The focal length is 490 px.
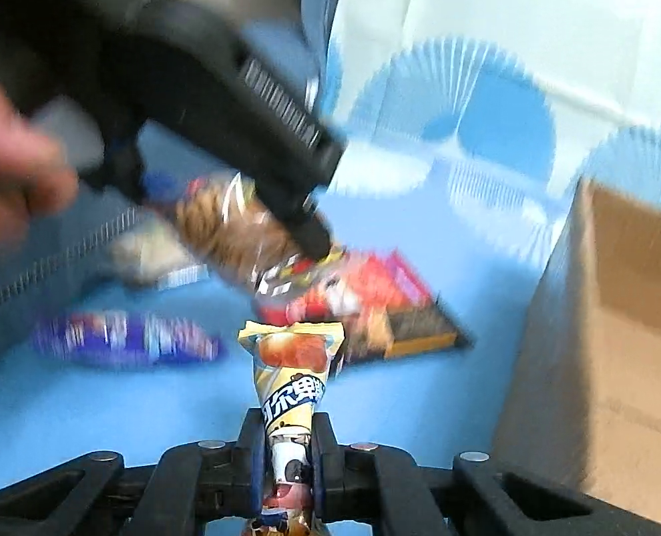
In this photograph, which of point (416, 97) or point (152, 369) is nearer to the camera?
point (152, 369)

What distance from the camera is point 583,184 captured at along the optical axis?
341 millimetres

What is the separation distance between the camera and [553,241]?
55.2cm

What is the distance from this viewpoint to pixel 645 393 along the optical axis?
1.004 ft

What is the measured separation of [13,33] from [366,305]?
0.294 meters

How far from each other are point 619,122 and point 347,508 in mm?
634

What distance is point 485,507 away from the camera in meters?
0.073

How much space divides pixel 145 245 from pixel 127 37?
0.773ft

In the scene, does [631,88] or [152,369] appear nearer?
[152,369]

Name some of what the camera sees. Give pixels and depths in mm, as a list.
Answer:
- purple packet (127, 339): 283 mm
- narrow yellow snack packet (294, 365): 152 mm

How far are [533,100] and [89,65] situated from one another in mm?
577

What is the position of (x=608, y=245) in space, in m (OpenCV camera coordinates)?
(0.236, -0.023, 0.375)

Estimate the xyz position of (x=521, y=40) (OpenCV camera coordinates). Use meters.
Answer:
(0.250, -0.297, 0.565)

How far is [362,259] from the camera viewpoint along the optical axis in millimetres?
421

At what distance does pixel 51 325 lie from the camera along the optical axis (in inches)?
11.49

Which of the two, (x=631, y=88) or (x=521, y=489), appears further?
(x=631, y=88)

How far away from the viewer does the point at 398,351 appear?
1.084 feet

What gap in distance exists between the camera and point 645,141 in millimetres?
539
